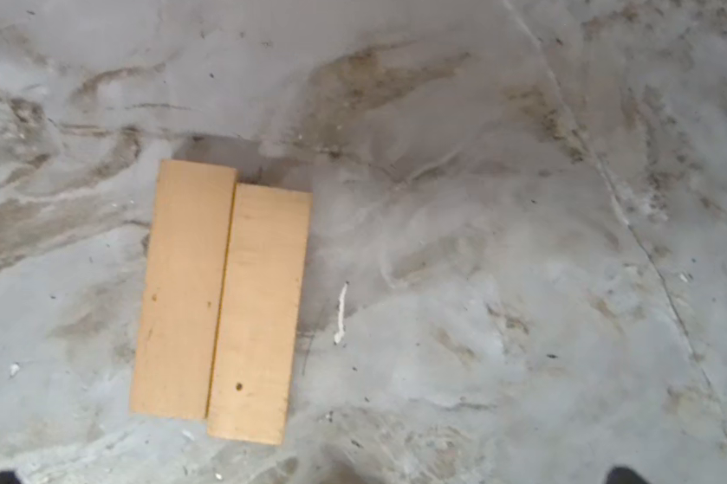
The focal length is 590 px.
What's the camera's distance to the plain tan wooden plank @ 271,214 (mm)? 186
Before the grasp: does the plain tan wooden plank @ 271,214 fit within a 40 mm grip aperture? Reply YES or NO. YES
